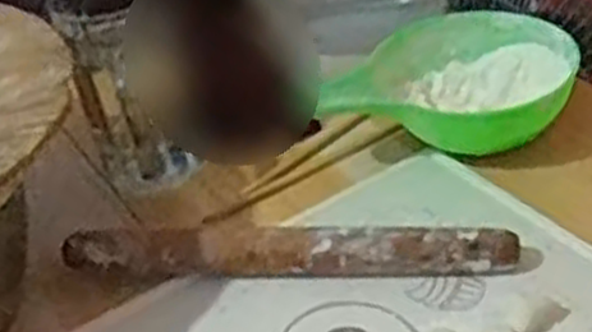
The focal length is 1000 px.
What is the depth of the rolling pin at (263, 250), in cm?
63.0
